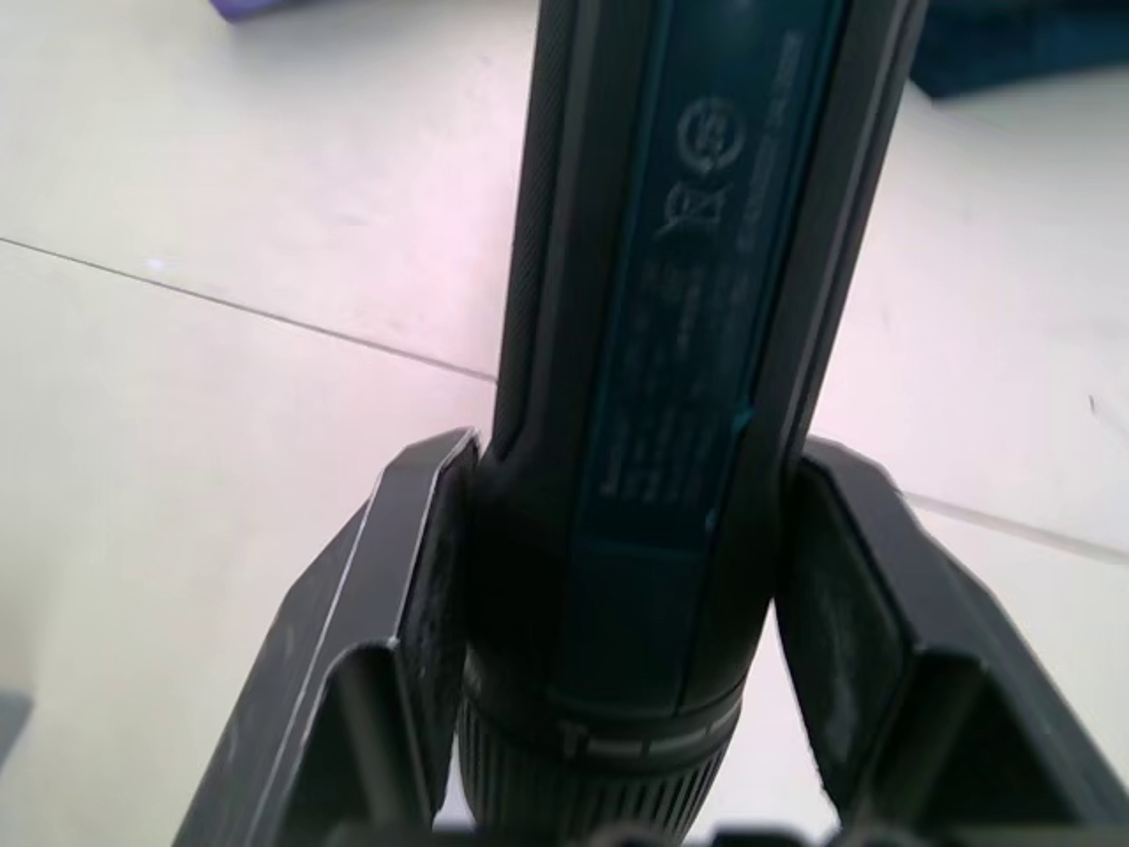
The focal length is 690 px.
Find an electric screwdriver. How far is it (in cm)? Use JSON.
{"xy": [708, 136], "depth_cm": 5.9}
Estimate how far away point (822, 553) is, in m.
0.070
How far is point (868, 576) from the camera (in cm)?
6.1
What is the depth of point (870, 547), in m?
0.062
